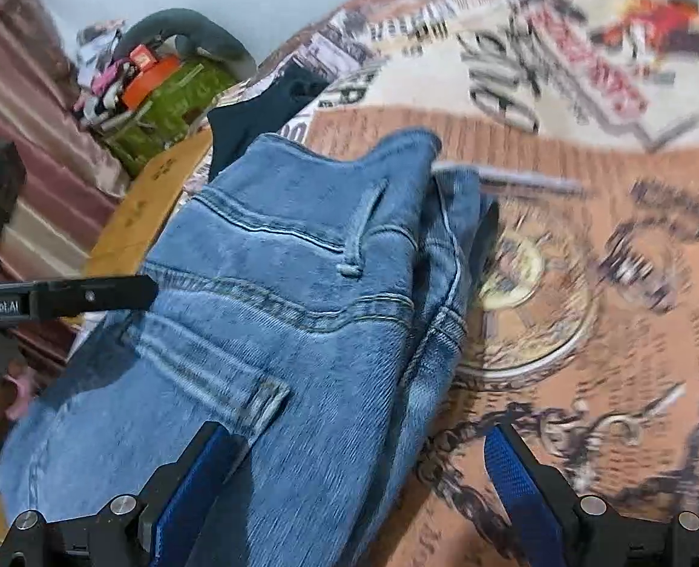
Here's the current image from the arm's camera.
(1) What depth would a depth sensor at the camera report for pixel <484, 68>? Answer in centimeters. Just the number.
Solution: 30
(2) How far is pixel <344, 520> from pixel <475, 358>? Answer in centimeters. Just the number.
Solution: 9
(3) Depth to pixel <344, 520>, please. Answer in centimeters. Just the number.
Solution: 9
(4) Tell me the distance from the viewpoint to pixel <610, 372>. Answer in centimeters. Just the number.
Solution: 13
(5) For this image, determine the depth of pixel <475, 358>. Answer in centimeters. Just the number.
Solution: 15
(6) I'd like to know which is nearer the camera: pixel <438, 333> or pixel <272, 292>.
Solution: pixel <438, 333>
